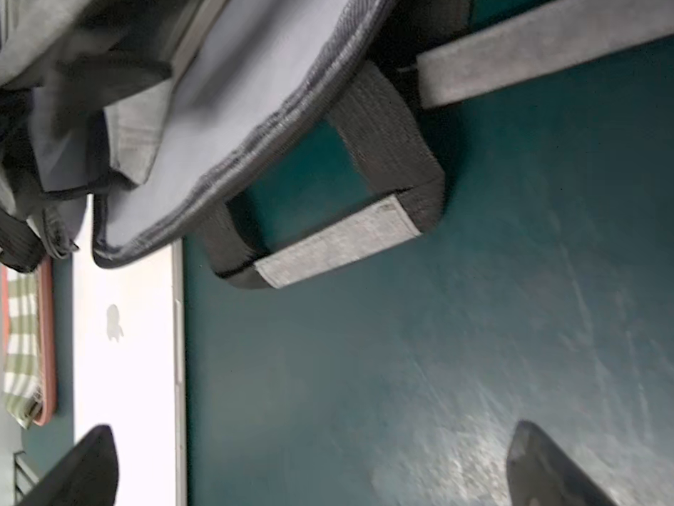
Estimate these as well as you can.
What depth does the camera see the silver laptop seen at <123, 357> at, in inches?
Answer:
16.2 inches
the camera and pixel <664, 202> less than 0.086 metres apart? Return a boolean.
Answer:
false
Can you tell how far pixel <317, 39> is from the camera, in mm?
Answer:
160 millimetres
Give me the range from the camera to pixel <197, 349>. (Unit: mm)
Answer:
334 millimetres
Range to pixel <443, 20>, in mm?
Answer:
184 millimetres
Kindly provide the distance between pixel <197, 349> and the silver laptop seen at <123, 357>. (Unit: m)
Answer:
0.119 metres
